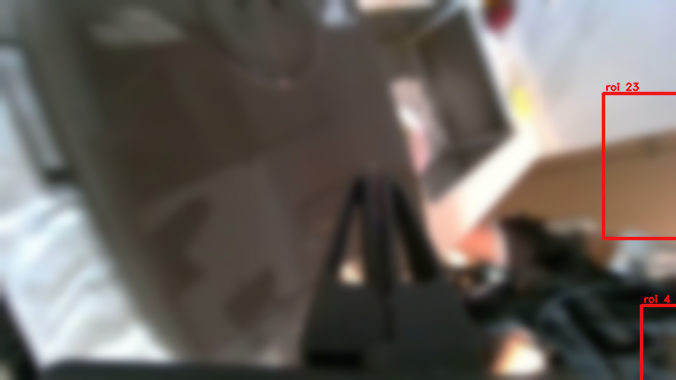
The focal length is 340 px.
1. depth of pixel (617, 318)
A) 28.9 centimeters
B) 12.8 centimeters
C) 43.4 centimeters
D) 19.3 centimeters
C
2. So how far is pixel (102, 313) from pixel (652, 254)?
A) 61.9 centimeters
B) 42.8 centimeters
A
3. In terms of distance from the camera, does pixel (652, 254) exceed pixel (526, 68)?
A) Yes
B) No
B
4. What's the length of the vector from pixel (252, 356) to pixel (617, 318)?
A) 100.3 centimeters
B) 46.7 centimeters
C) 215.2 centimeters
B
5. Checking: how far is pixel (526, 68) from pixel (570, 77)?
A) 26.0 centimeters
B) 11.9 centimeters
B
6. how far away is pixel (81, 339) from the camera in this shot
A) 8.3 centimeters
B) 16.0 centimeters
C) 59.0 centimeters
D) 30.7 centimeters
D
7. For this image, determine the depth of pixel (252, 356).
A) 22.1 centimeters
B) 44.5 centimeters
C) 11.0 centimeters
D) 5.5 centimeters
A
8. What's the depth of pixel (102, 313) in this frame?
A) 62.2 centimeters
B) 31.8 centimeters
B
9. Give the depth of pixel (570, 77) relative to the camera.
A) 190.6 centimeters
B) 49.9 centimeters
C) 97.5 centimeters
C
